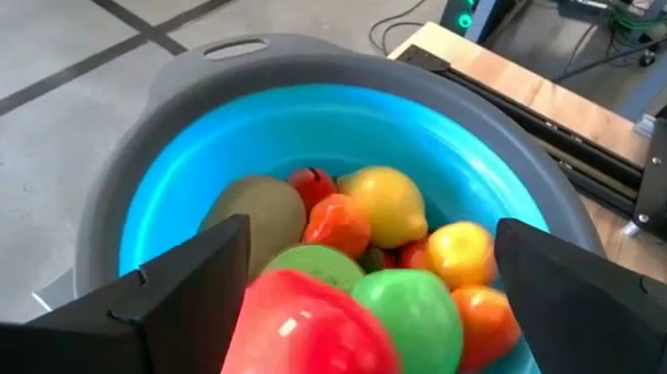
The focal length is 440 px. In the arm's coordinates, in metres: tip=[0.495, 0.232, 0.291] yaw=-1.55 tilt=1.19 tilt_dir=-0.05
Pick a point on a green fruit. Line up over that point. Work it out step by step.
Green fruit: at (419, 319)
Going straight down, the gripper lands at: (351, 307)
Error right in the picture: about 0.029 m
Error up in the picture: about 0.010 m (measured parallel to the ground, though from here the point appears below the landing spot)
Picture right, in the arm's axes = (cos(yaw), sin(yaw)) = (cos(-1.55), sin(-1.55)) = (0.021, -1.000)
Picture up, in the arm's axes = (-sin(yaw), cos(yaw)) = (1.000, 0.021)
Move = error right * picture right + error up * picture up = 0.029 * (0.021, -1.000) + 0.010 * (1.000, 0.021) = (0.011, -0.029) m
Goal = tip + move = (0.495, 0.232) + (0.011, -0.029) = (0.506, 0.203) m
Distance to move = sqrt(0.011^2 + (-0.029)^2) = 0.031 m
Lined up to begin with (within 0.02 m)? 0.031 >= 0.02, so no
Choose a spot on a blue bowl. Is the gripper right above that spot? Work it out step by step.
Blue bowl: at (305, 125)
Going straight down, the gripper lands at: (351, 307)
Error right in the picture: about -0.016 m
Error up in the picture: about 0.124 m
Picture right, in the arm's axes = (cos(yaw), sin(yaw)) = (cos(-1.55), sin(-1.55)) = (0.021, -1.000)
Picture up, in the arm's axes = (-sin(yaw), cos(yaw)) = (1.000, 0.021)
Move = error right * picture right + error up * picture up = -0.016 * (0.021, -1.000) + 0.124 * (1.000, 0.021) = (0.124, 0.019) m
Goal = tip + move = (0.495, 0.232) + (0.124, 0.019) = (0.619, 0.251) m
Distance to move = sqrt(0.124^2 + 0.019^2) = 0.125 m
Lined up (within 0.02 m)? 0.125 >= 0.02, so no
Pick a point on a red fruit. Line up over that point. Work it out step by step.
Red fruit: at (310, 333)
Going straight down, the gripper lands at: (351, 307)
Error right in the picture: about -0.012 m
Error up in the picture: about -0.010 m
Picture right, in the arm's axes = (cos(yaw), sin(yaw)) = (cos(-1.55), sin(-1.55)) = (0.021, -1.000)
Picture up, in the arm's axes = (-sin(yaw), cos(yaw)) = (1.000, 0.021)
Move = error right * picture right + error up * picture up = -0.012 * (0.021, -1.000) + (-0.010) * (1.000, 0.021) = (-0.010, 0.012) m
Goal = tip + move = (0.495, 0.232) + (-0.010, 0.012) = (0.485, 0.244) m
Distance to move = sqrt((-0.010)^2 + 0.012^2) = 0.016 m
Lined up to begin with (within 0.02 m)? 0.016 < 0.02, so yes
